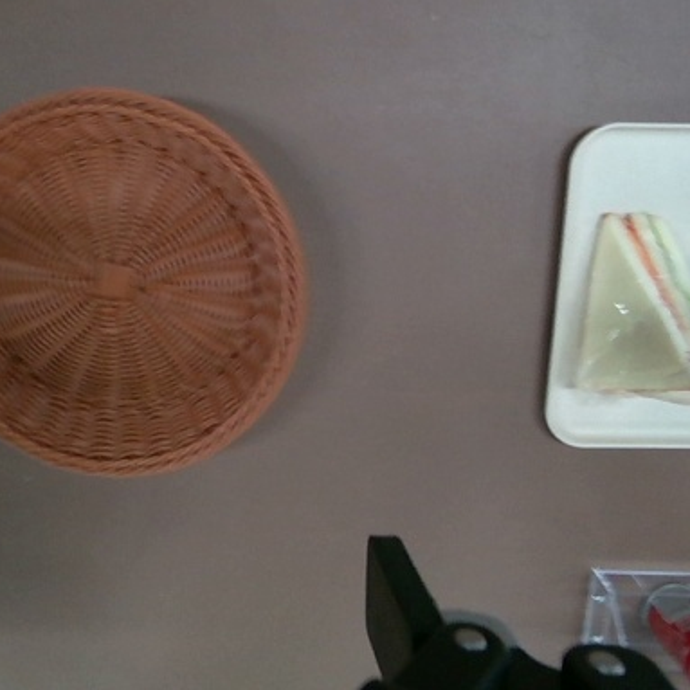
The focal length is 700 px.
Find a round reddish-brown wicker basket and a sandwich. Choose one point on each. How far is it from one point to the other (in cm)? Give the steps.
Round reddish-brown wicker basket: pixel (110, 281), depth ≈ 56.0 cm
Sandwich: pixel (654, 308), depth ≈ 55.9 cm
Gap across the image ≈ 43.7 cm
Depth gap = 56.0 - 55.9 = 0.1 cm
Straight-line distance = √(gap across the image² + depth gap²) = √(43.7² + 0.1²) = 43.7 cm
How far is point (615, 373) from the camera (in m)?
0.571
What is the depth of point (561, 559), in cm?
61.1
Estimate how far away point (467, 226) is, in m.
0.554
